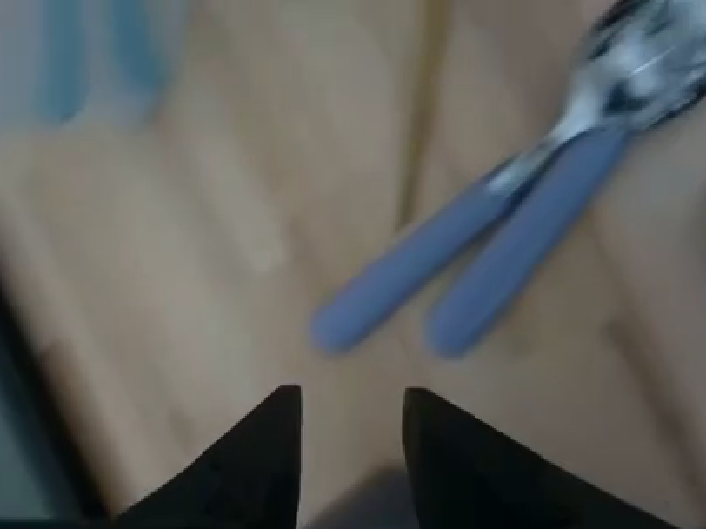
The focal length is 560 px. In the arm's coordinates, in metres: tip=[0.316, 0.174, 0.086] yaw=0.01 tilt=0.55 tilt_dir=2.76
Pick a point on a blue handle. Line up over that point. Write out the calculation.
Blue handle: pixel (491, 284)
Going straight down, the gripper lands at: (478, 340)
Error right in the picture ≈ 0.004 m
Error up in the picture ≈ 0.020 m
Picture right, in the arm's axes = (cos(yaw), sin(yaw)) = (cos(0.01), sin(0.01)) = (1.000, 0.010)
Picture up, in the arm's axes = (-sin(yaw), cos(yaw)) = (-0.010, 1.000)
Move = error right * picture right + error up * picture up = 0.004 * (1.000, 0.010) + 0.020 * (-0.010, 1.000) = (0.004, 0.020) m
Goal = tip + move = (0.316, 0.174) + (0.004, 0.020) = (0.320, 0.194) m
Length of the move = sqrt(0.004^2 + 0.020^2) = 0.02040 m
Lined up already (within 0.02 m)? 0.02040 >= 0.02, so no
